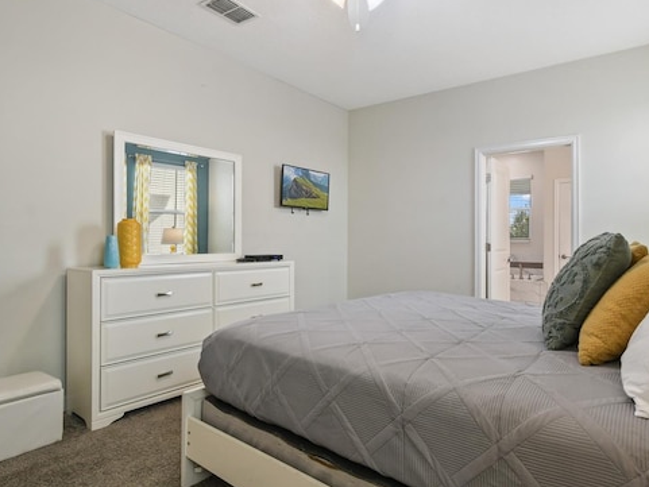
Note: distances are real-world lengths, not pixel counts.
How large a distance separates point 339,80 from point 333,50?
647 millimetres

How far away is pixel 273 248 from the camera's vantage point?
3974 mm

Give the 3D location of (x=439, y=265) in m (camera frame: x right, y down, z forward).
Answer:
(1.21, 0.22, 4.13)

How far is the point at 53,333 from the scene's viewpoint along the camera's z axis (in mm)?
2611

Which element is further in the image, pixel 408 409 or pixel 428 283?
pixel 428 283

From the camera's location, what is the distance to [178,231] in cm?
311

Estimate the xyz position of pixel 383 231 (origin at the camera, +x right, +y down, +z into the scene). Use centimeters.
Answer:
(69, -14, 454)

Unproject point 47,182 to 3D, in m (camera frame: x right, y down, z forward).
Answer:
(-1.69, -0.38, 2.57)

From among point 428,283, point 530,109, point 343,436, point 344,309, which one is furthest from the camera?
point 428,283

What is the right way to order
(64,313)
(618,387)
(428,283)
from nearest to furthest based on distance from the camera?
1. (618,387)
2. (64,313)
3. (428,283)

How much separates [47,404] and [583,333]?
2526 millimetres

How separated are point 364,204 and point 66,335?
3113 mm

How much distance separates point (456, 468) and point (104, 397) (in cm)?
216

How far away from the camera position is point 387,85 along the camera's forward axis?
400 centimetres

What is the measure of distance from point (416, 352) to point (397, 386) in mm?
223

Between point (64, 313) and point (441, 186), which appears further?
point (441, 186)

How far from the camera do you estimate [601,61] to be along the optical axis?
315cm

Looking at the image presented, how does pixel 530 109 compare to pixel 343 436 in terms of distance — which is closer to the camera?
pixel 343 436

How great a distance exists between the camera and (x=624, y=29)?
2734 millimetres

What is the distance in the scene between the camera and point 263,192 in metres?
3.87

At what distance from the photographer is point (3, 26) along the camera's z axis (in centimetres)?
240

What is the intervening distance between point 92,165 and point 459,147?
3194 mm

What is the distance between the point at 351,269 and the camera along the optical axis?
4823 millimetres
